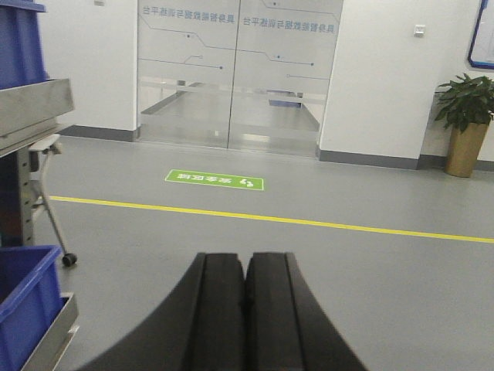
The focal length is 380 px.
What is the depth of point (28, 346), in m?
0.802
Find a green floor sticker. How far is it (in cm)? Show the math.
Position in the image: (214, 180)
Endpoints: (167, 174), (264, 184)
Size in pixels = √((264 - 167)² + (184 - 174)²) = 98 px
Actual size ≈ 76.0 cm
Distance = focal length · actual size / size in pixels = 380 · 76.0 / 98 = 294.7 cm
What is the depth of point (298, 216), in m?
2.427
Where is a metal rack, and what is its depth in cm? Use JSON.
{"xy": [35, 103], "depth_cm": 71.7}
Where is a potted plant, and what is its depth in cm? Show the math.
Position in the image: (468, 117)
Endpoints: (459, 176), (468, 75)
Size in pixels = √((468 - 459)² + (176 - 75)²) = 101 px
Actual size ≈ 93.9 cm
Distance = focal length · actual size / size in pixels = 380 · 93.9 / 101 = 353.3 cm
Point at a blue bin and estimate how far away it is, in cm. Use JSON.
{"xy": [28, 309], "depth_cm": 80.6}
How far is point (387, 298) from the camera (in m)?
1.692
